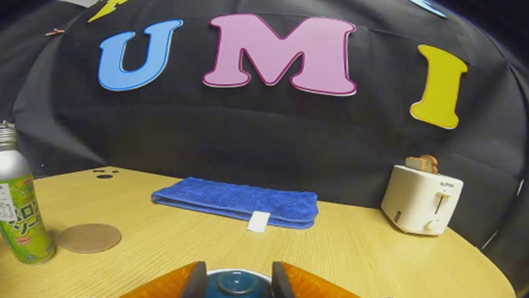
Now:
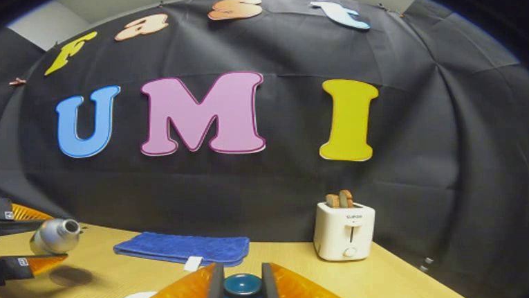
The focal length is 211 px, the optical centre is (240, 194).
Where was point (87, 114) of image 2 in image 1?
[138, 47]
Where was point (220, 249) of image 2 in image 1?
[290, 205]
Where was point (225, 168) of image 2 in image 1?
[303, 111]
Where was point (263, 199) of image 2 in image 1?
[343, 152]
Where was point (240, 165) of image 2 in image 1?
[321, 111]
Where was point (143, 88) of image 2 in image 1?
[212, 21]
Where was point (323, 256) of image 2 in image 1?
[401, 226]
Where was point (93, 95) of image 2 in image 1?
[148, 29]
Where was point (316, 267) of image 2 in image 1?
[392, 238]
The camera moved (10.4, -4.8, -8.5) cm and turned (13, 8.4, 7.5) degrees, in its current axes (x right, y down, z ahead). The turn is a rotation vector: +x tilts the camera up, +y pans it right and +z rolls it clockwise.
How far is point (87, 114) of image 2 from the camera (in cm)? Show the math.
In image 1: (138, 47)
Lens distortion: too large to triangulate
Depth ≈ 55.9 cm
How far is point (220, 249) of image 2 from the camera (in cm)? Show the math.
In image 1: (290, 205)
Lens distortion: too large to triangulate
Depth ≈ 52.5 cm
